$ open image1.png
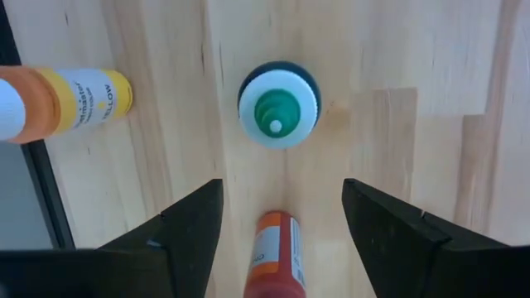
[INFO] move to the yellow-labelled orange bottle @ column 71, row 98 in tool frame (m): left: 0.11 / up: 0.03 / forward: 0.04
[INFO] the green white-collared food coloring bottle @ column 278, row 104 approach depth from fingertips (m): 0.03
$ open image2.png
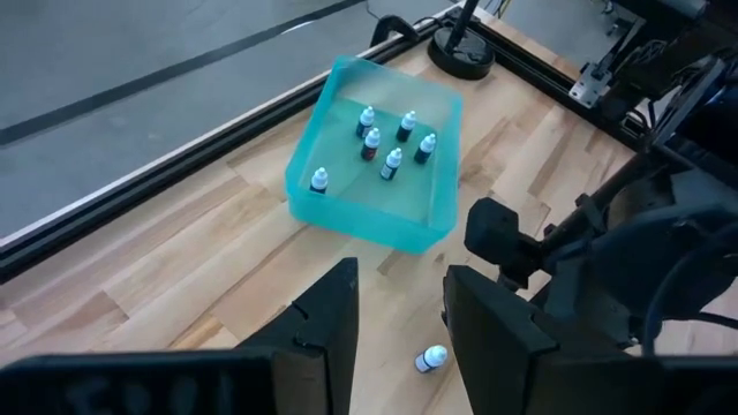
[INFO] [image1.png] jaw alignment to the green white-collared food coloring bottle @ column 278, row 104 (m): left: 0.00 / up: 0.03
